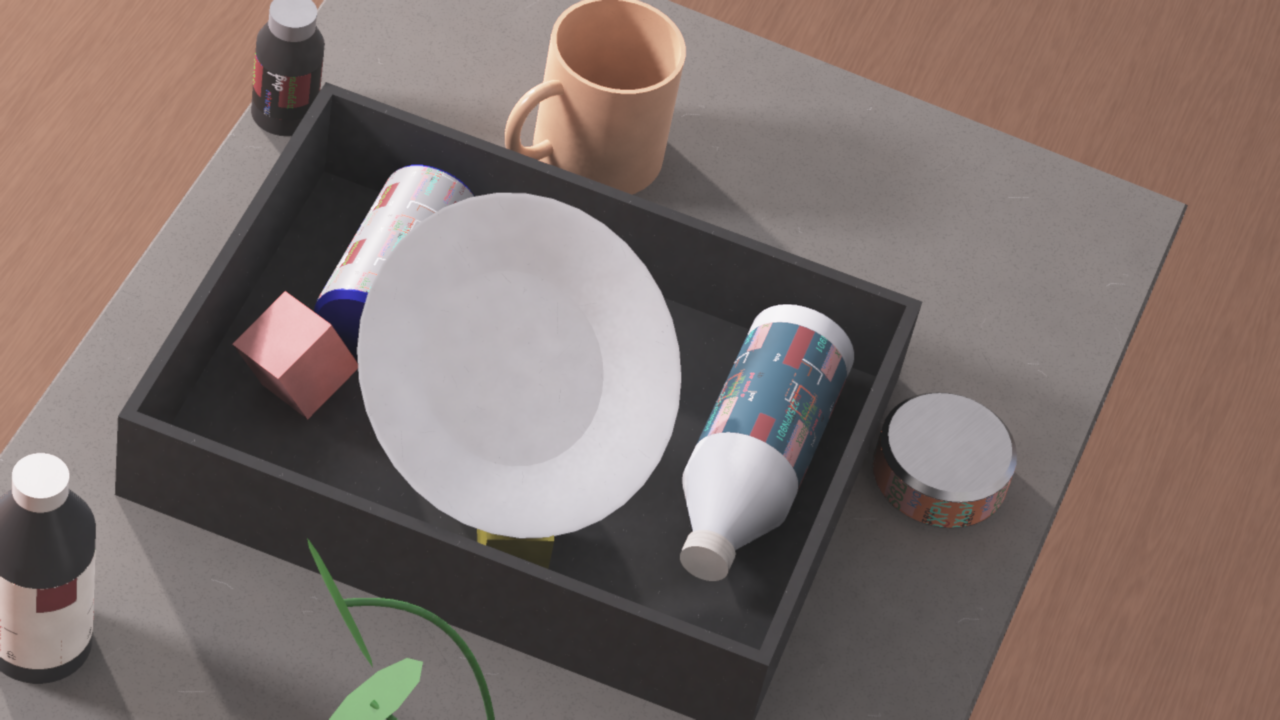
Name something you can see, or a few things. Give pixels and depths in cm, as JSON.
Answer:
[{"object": "mug", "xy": [599, 116], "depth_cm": 218.9}, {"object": "bottle", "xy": [287, 66], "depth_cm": 219.3}]

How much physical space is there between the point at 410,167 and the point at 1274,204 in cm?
155.6

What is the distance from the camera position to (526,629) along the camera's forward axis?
1.992 metres

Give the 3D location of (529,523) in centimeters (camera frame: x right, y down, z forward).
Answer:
(-6.4, 9.5, 201.2)

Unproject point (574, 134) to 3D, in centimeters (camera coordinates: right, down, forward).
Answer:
(-4.2, -14.4, 220.9)

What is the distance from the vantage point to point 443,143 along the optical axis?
2166mm

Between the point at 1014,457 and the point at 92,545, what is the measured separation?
57.6 cm

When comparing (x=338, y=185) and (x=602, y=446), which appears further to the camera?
(x=338, y=185)

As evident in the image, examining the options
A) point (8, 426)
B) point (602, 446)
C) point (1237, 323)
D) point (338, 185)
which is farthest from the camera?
point (1237, 323)

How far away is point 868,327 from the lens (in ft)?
7.051

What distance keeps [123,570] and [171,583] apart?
0.029m

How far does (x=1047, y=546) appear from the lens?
3175 millimetres

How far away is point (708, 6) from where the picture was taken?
3.564 meters

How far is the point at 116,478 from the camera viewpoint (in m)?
2.028

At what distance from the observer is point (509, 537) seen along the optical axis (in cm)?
200.9

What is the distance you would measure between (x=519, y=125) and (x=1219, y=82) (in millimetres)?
1572

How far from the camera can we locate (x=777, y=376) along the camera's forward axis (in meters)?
2.080

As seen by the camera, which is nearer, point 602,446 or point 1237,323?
point 602,446
